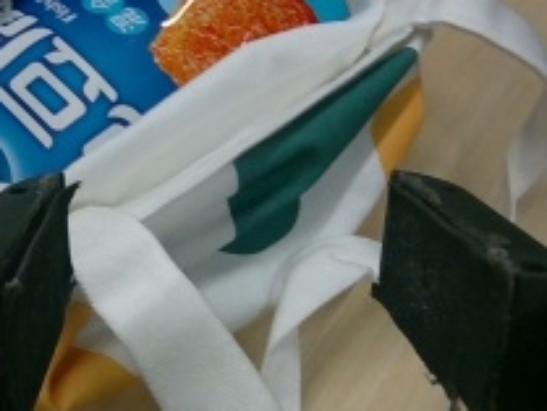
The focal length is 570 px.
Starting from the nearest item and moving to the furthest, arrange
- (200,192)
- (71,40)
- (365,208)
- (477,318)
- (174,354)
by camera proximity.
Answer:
(477,318) < (174,354) < (200,192) < (71,40) < (365,208)

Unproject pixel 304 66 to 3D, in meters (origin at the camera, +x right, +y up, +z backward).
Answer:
(0.012, 0.056, -0.230)

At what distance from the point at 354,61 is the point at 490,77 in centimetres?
18.2

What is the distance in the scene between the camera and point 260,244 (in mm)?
223

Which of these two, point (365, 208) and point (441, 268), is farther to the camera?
point (365, 208)

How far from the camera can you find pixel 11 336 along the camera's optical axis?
69mm

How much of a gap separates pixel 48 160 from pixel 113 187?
34 millimetres

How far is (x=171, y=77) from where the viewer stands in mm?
220

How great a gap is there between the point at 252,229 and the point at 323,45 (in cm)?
8.3

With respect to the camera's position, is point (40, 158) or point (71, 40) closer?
point (40, 158)

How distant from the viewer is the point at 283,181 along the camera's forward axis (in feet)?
0.685

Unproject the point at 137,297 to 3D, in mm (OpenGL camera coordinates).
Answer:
(-34, -23, -138)

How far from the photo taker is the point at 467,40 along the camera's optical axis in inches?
16.30

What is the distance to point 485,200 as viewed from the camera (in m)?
0.326

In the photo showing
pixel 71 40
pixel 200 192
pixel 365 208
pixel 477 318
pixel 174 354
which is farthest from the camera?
pixel 365 208

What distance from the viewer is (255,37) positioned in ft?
0.791

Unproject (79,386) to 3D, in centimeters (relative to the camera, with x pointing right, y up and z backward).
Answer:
(-5.5, -5.1, -15.7)

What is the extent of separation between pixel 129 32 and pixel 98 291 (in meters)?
0.125

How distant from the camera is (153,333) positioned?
133mm

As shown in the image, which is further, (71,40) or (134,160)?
(71,40)

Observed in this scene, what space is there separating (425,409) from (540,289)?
19.0 centimetres

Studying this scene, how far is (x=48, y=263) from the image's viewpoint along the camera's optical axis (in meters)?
0.084

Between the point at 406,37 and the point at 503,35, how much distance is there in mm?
38
